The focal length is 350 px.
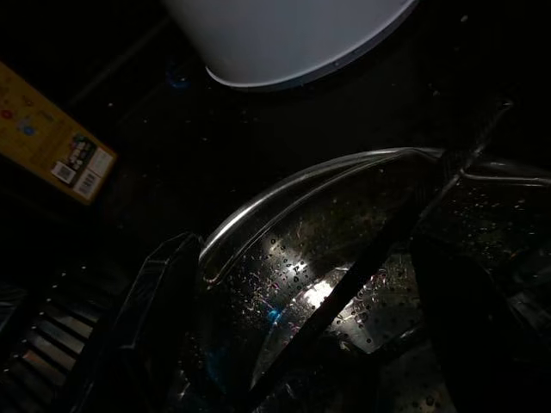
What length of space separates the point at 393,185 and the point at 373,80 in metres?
0.144

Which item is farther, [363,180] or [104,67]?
[104,67]

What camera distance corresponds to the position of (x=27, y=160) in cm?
29.4

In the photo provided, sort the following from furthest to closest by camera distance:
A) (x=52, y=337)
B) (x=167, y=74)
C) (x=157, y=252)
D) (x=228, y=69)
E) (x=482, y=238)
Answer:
1. (x=167, y=74)
2. (x=228, y=69)
3. (x=52, y=337)
4. (x=482, y=238)
5. (x=157, y=252)

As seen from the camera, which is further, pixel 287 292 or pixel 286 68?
pixel 286 68

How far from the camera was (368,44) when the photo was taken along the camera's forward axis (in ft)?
0.920

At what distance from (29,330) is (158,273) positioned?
225 millimetres

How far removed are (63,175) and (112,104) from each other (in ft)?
0.444

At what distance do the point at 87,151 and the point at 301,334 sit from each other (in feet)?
1.005

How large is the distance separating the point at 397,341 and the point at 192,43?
298mm

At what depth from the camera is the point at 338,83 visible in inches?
10.80

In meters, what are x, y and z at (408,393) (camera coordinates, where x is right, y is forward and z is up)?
(0.049, 0.132, -0.073)

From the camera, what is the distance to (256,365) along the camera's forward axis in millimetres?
150

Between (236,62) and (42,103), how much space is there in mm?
174

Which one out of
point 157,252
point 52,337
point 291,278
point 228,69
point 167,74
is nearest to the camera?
point 157,252

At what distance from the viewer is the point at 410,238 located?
101 mm

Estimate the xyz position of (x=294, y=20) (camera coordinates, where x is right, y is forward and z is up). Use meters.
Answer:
(0.011, 0.261, 0.135)

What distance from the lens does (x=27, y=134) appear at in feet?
0.969

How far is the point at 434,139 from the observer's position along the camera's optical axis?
0.679 ft

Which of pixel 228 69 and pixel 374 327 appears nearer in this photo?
pixel 374 327

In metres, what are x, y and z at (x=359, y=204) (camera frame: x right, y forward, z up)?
(0.035, 0.153, -0.001)

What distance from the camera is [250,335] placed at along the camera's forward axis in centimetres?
15.6

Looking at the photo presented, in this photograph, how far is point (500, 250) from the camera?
4.74 inches
